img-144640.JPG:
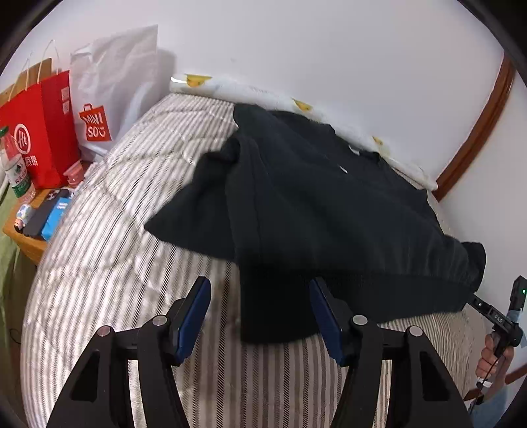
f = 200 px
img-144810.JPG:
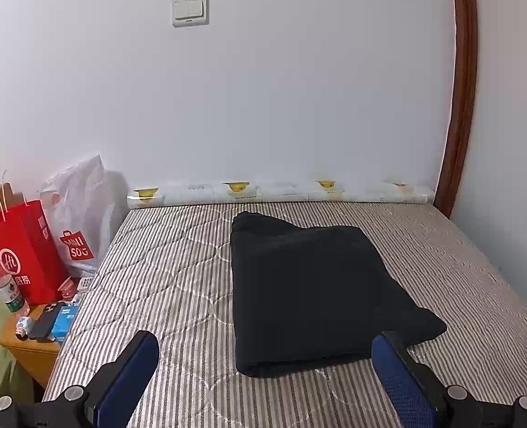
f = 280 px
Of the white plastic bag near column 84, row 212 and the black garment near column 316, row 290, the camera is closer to the black garment.
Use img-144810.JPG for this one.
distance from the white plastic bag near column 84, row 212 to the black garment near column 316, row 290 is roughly 59.9 centimetres
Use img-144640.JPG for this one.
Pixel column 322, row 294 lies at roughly 9.3 centimetres from the camera.
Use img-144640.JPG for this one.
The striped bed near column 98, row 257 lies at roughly 12.2 centimetres from the camera.
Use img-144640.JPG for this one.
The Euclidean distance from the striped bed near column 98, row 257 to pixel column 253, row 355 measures 14.0 centimetres.
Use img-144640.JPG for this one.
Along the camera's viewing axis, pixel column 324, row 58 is 32.8 centimetres out.
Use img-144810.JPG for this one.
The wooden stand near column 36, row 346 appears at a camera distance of 46.8 centimetres.
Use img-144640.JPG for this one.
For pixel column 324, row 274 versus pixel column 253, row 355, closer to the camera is pixel column 253, row 355.
